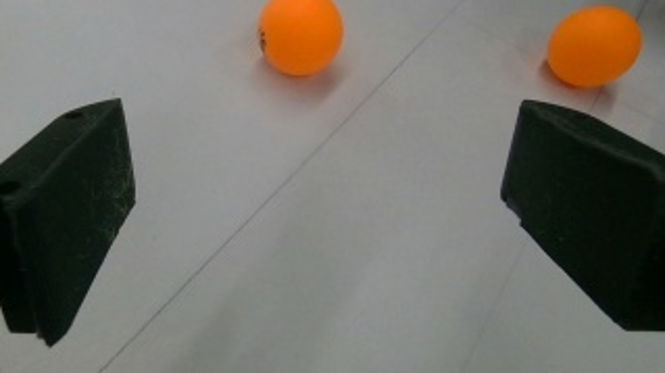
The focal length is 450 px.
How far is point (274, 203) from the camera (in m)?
0.181
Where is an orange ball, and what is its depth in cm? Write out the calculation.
Location: (595, 42)
Edges: (595, 7), (595, 86)
Size in pixels = 86 - 7 = 79 px
Real size ≈ 3.9 cm
Depth = focal length · real size / size in pixels = 450 · 3.9 / 79 = 22.2 cm
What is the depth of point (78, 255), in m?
0.077
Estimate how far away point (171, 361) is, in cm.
14.3
